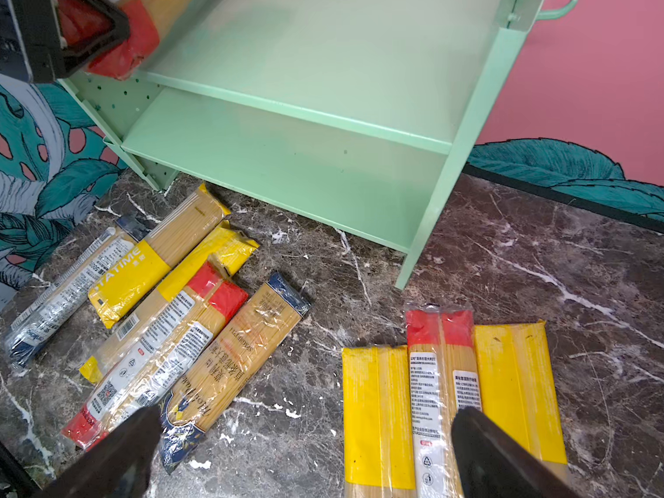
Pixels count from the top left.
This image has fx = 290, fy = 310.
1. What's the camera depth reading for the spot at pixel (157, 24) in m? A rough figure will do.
~0.25 m
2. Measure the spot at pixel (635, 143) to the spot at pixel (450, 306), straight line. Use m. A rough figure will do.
~0.33 m
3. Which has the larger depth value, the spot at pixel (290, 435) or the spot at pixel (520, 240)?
the spot at pixel (520, 240)
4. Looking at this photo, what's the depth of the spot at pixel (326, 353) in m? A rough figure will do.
~0.43 m
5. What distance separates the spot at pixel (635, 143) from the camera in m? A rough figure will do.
~0.44 m
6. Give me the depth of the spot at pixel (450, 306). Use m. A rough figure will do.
~0.42 m
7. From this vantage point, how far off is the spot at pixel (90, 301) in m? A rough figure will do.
~0.48 m
